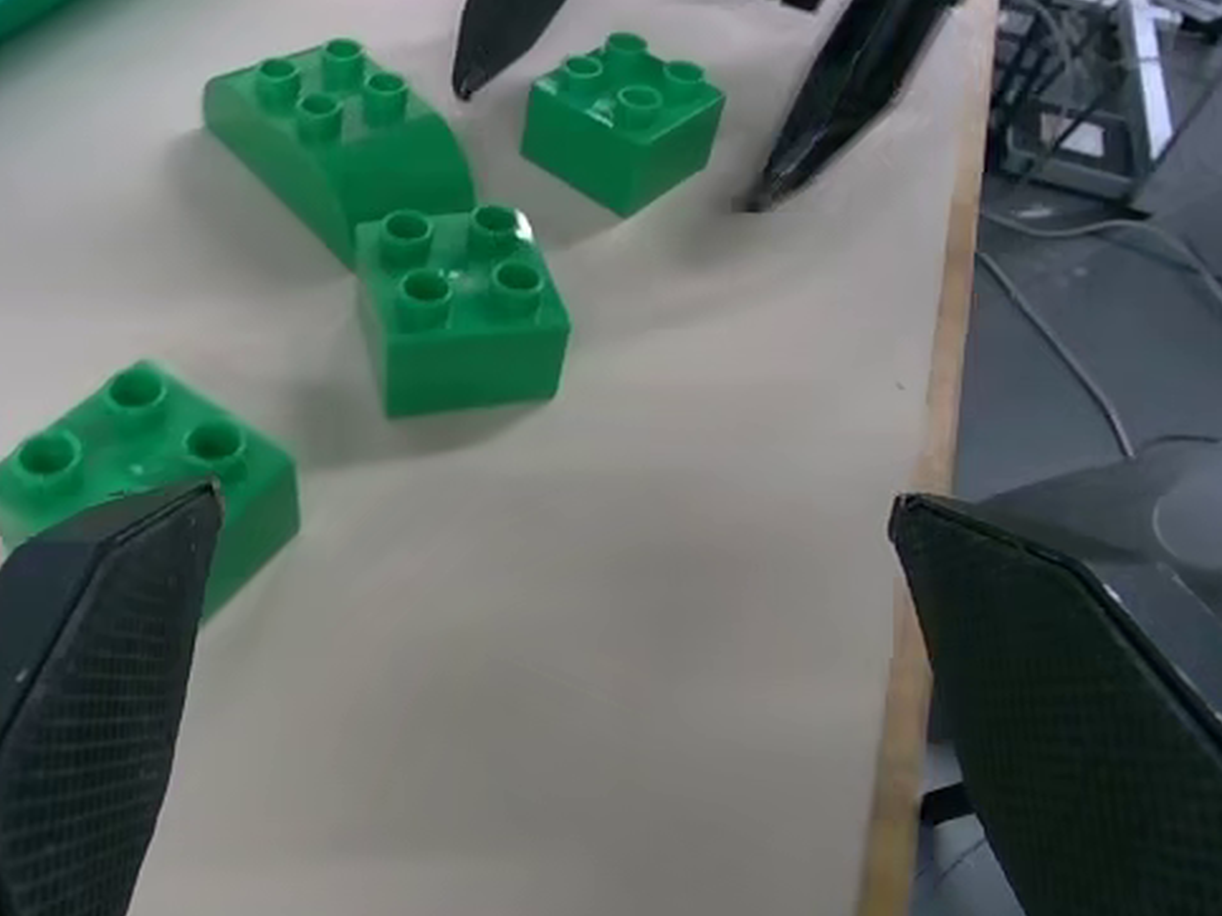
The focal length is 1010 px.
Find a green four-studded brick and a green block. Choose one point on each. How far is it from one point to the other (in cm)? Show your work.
Green four-studded brick: pixel (621, 120), depth ~ 21.2 cm
Green block: pixel (148, 431), depth ~ 14.8 cm
Gap in the image plane ~ 10.4 cm
Depth gap = 21.2 - 14.8 = 6.4 cm
Total distance = sqrt(gap in the image plane**2 + depth gap**2) = sqrt(10.4**2 + 6.4**2) = 12.2 cm
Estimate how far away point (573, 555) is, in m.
0.16
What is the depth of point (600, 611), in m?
0.15
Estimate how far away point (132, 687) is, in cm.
7.7
